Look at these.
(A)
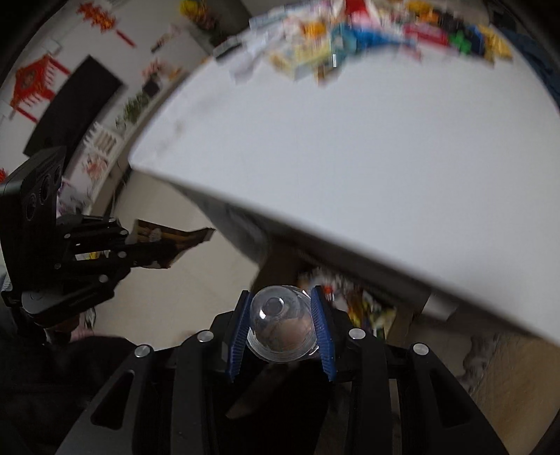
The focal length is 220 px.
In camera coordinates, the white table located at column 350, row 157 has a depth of 15.3 centimeters.
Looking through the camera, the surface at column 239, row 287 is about 98.4 centimeters away.
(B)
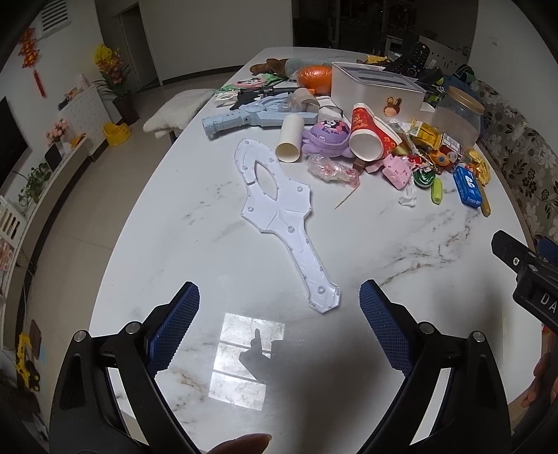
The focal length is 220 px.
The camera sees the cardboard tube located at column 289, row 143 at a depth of 30.3 centimeters.
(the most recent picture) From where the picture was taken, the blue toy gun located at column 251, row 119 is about 38.4 centimeters away.
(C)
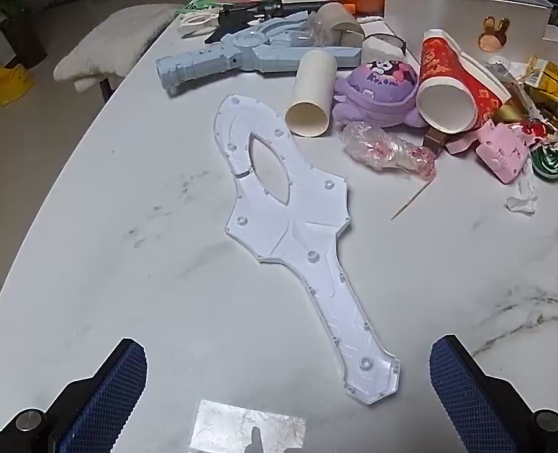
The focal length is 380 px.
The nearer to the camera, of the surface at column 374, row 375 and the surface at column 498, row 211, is the surface at column 374, row 375.
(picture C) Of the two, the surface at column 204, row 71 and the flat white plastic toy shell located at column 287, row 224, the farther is the surface at column 204, row 71.
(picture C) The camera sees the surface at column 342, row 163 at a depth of 31.5 centimeters.
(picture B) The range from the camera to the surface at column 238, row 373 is 17.8 centimeters.
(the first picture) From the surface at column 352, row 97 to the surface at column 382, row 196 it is 12.1 centimeters.
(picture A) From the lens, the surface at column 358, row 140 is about 15.5 centimeters away.
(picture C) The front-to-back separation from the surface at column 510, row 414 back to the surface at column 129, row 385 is 2.9 centimeters.
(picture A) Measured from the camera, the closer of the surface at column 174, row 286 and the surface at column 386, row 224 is the surface at column 386, row 224.
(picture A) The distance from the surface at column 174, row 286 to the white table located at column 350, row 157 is 126.3 centimeters.
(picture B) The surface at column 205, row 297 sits 22.3 centimeters from the camera.
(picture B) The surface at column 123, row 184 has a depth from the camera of 139.3 centimeters.
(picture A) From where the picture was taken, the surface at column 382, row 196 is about 13.5 centimeters away.
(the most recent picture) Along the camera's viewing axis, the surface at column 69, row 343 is 24.0 centimeters out.
